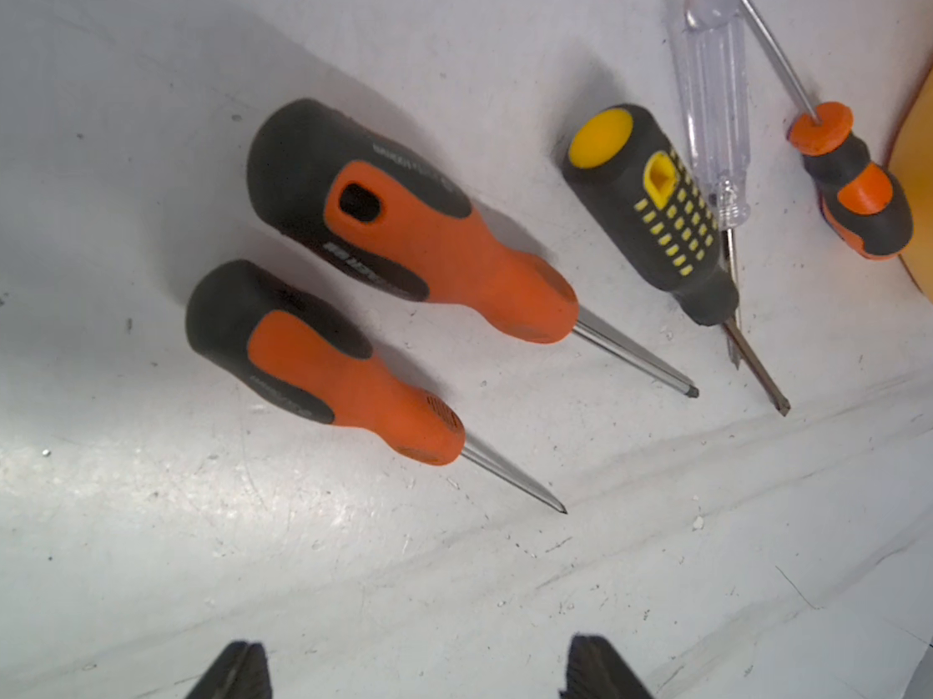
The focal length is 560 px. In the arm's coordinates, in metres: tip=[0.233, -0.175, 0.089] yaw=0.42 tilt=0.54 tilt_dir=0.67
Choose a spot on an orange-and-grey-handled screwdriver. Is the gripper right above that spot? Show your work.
Orange-and-grey-handled screwdriver: at (260, 328)
Where the gripper would land: (267, 456)
Offset right in the picture ≈ -0.006 m
Offset up in the picture ≈ 0.043 m
Picture right, in the arm's axes = (cos(yaw), sin(yaw)) = (cos(0.42), sin(0.42)) = (0.913, 0.408)
Picture up, in the arm's axes = (-sin(yaw), cos(yaw)) = (-0.408, 0.913)
Move = offset right · picture right + offset up · picture up = -0.006 · (0.913, 0.408) + 0.043 · (-0.408, 0.913) = (-0.023, 0.037) m
Target = tip + move = (0.233, -0.175) + (-0.023, 0.037) = (0.210, -0.138) m
Length of the move = √((-0.023)² + 0.037²) = 0.044 m
Lined up (within 0.02 m)? 0.044 ≥ 0.02, so no
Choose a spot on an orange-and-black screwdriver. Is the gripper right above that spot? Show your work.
Orange-and-black screwdriver: at (861, 192)
Where the gripper would land: (267, 456)
Offset right in the picture ≈ 0.230 m
Offset up in the picture ≈ 0.057 m
Picture right, in the arm's axes = (cos(yaw), sin(yaw)) = (cos(0.42), sin(0.42)) = (0.913, 0.408)
Picture up, in the arm's axes = (-sin(yaw), cos(yaw)) = (-0.408, 0.913)
Move = offset right · picture right + offset up · picture up = 0.230 · (0.913, 0.408) + 0.057 · (-0.408, 0.913) = (0.187, 0.146) m
Target = tip + move = (0.233, -0.175) + (0.187, 0.146) = (0.420, -0.029) m
Length of the move = √(0.187² + 0.146²) = 0.237 m
Lined up (within 0.02 m)? 0.237 ≥ 0.02, so no
